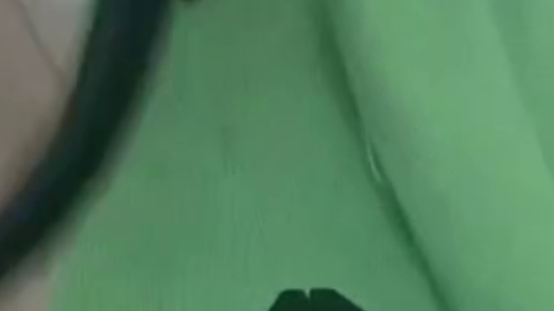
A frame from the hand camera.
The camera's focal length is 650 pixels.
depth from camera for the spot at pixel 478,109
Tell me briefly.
The depth of the spot at pixel 478,109 is 19.6 cm.
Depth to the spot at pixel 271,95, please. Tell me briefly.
The estimated depth of the spot at pixel 271,95 from the camera is 19.7 cm.
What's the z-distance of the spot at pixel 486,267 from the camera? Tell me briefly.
Seen from the camera, the spot at pixel 486,267 lies at a depth of 18.4 cm.
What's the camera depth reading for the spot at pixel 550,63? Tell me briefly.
From where the picture was taken, the spot at pixel 550,63 is about 20.1 cm away.
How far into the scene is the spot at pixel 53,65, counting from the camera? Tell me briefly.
The spot at pixel 53,65 appears at a camera distance of 19.8 cm.
